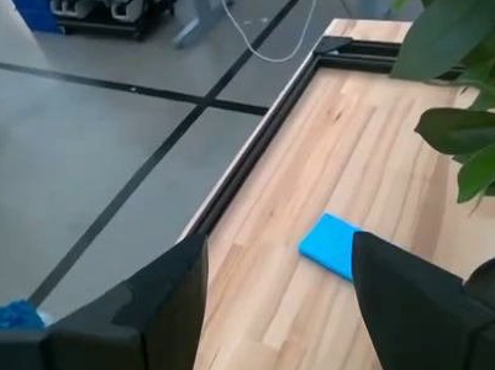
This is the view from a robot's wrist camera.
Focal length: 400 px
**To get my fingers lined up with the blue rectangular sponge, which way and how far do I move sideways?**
9 cm to the right.

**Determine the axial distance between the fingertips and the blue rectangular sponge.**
Approx. 34 cm.

